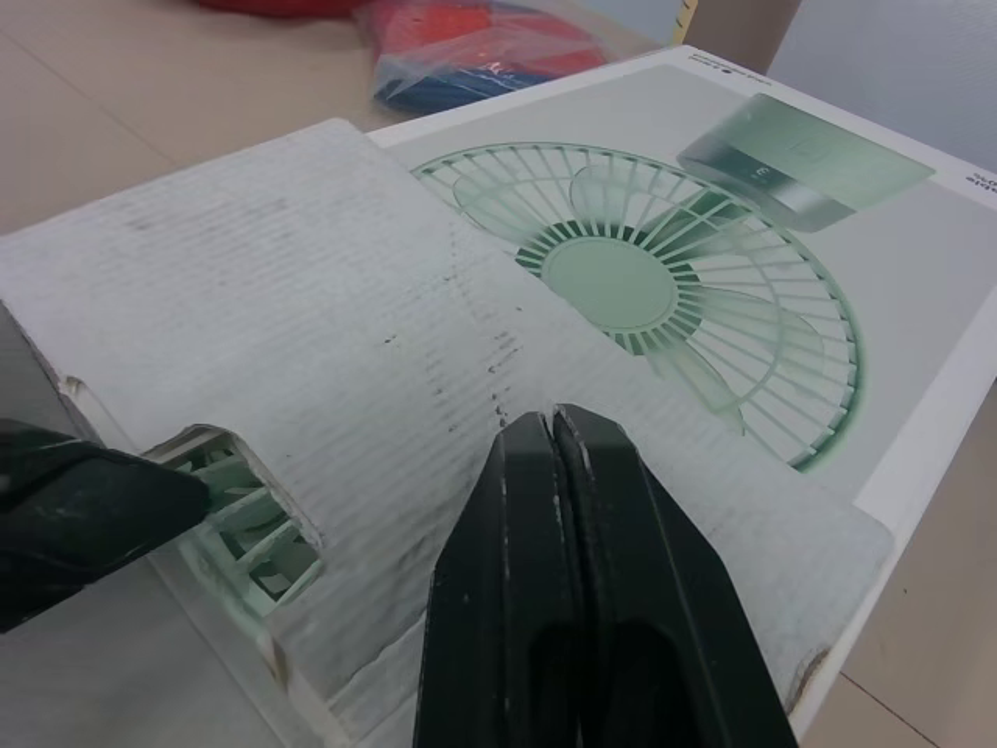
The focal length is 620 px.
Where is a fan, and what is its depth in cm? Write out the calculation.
Pixel: (704, 289)
Opposite edges: (509, 143), (856, 402)
Apparent span = √((856 − 509)² + (402 − 143)²) = 433 px
Actual span ≈ 10.7 cm
Depth = focal length × actual span / apparent span = 620 × 10.7 / 433 = 15.3 cm
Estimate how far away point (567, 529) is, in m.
0.070
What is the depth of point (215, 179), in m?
0.139
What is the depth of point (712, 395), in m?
0.120
